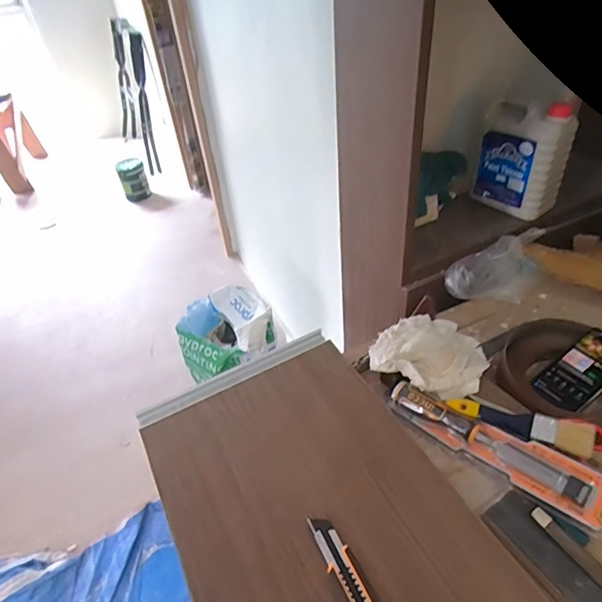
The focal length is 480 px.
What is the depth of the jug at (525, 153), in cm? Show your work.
Edge pixels: (560, 101), (524, 221)
True size across the view ≈ 26.8 cm
Size in the image = √((560 - 524)² + (221 - 101)²) = 125 px
Depth = focal length × true size / size in the image = 480 × 26.8 / 125 = 102.9 cm
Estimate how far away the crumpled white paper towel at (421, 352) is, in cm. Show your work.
Edge pixels: (370, 345), (479, 389)
True size across the view ≈ 19.0 cm
Size in the image = √((479 - 370)² + (389 - 345)²) = 118 px
Depth = focal length × true size / size in the image = 480 × 19.0 / 118 = 77.3 cm
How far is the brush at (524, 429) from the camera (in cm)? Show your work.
Edge pixels: (444, 400), (601, 449)
True size across the view ≈ 22.8 cm
Size in the image = √((601 - 444)² + (449 - 400)²) = 164 px
Depth = focal length × true size / size in the image = 480 × 22.8 / 164 = 66.7 cm
